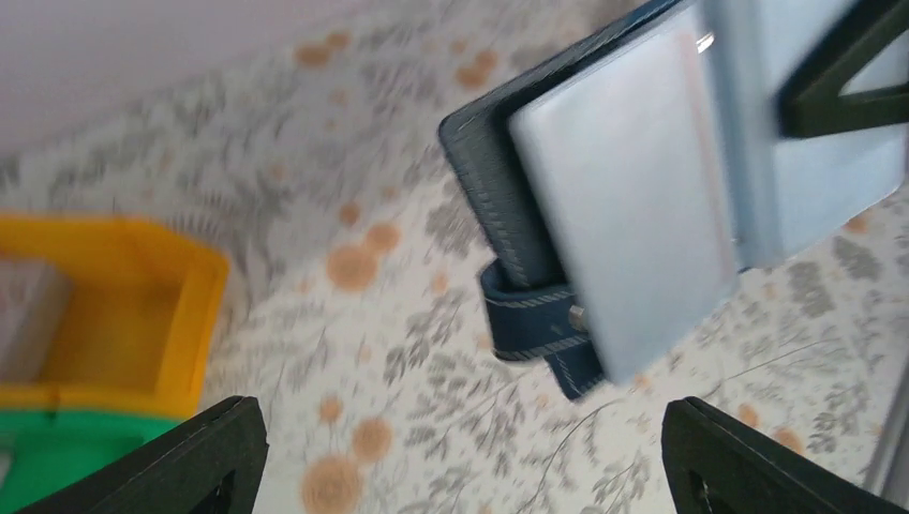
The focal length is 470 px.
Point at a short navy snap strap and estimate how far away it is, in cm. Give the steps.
Pixel: (537, 322)
Endpoints: (494, 346), (570, 316)
Apparent size = √((570 − 494)² + (346 − 316)²) = 82 px
Actual size ≈ 2.5 cm
Distance = focal length × actual size / apparent size = 470 × 2.5 / 82 = 14.3 cm
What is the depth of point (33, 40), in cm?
34.6
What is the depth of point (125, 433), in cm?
26.9
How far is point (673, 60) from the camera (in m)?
0.12
